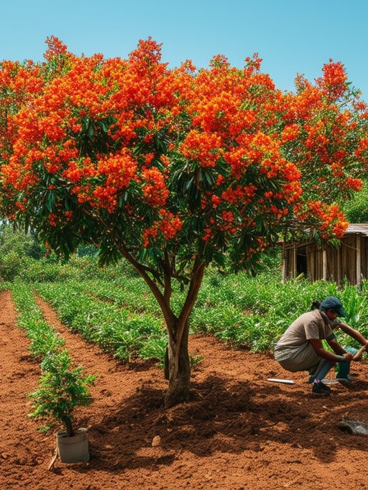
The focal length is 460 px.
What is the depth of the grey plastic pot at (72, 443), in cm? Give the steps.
Edge pixels: (79, 428), (79, 463)
Real size ≈ 31.4 cm
Size in pixels = 463 - 428 = 35 px
Depth = focal length · real size / size in pixels = 460 · 31.4 / 35 = 412.7 cm
